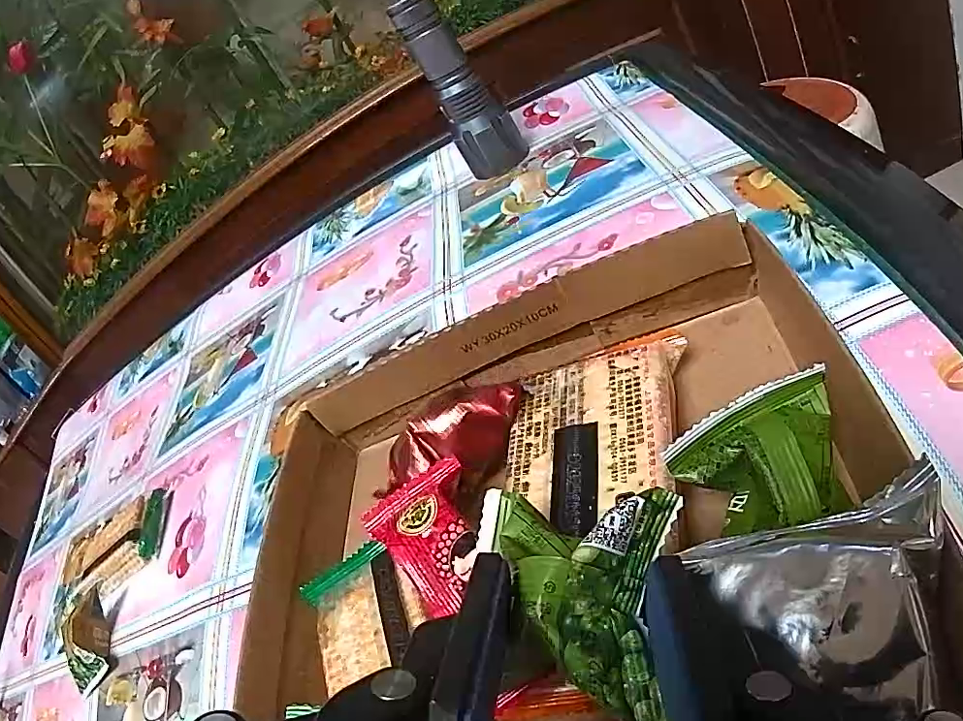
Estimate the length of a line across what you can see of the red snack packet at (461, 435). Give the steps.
Actual size ≈ 3.8 cm
Endpoints: (400, 434), (507, 437)
Size in the image = sqrt((507 - 400)^2 + (437 - 434)^2) = 107 px
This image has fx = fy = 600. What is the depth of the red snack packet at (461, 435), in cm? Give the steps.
Depth = focal length * actual size / size in the image = 600 * 3.8 / 107 = 21.3 cm
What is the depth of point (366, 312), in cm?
36.0
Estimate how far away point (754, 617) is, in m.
0.12
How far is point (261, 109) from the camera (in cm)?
103.4
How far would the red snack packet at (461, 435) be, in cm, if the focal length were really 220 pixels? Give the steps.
Depth = focal length * actual size / size in the image = 220 * 3.8 / 107 = 7.8 cm
